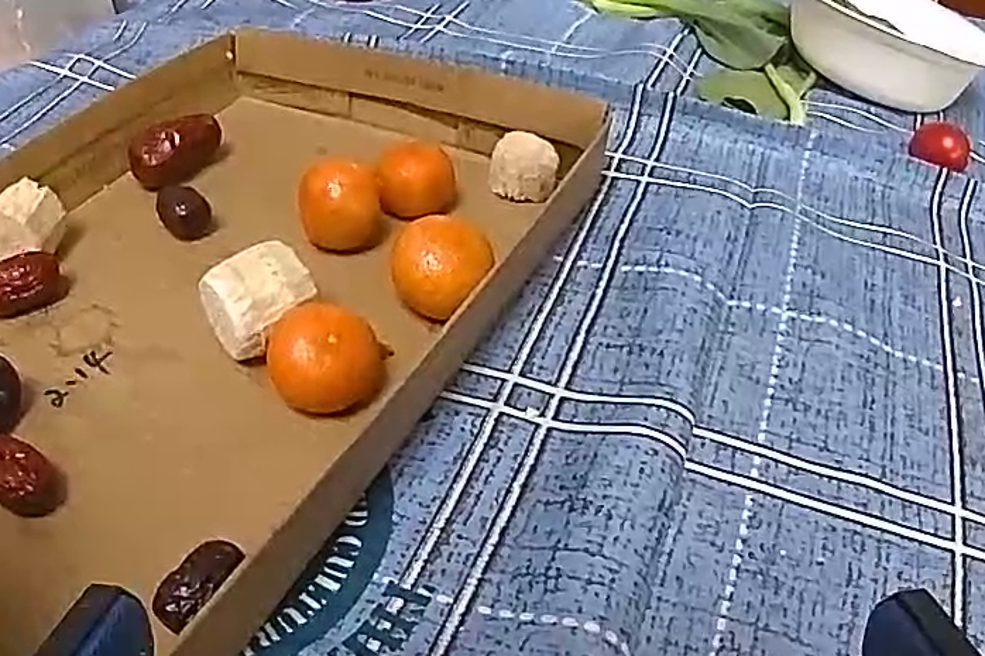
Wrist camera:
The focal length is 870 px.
Would the orange located at (326, 357) need a longer hook than the small red fruit located at (939, 141) to pull it in to the camera? no
To list the orange located at (326, 357) after the small red fruit located at (939, 141) when naming things across the image from one edge to the other, which edge, right or left, do you begin at? right
With 12 o'clock as straight ahead, which is closer to the direction of the small red fruit located at (939, 141) for a viewer in front of the camera looking back at it: 3 o'clock or 9 o'clock? 9 o'clock
After a vertical flip of this frame, where would the white bowl located at (891, 45) appear: left or right? right
Does moving the white bowl located at (891, 45) to the image centre require decreasing its x-coordinate? yes
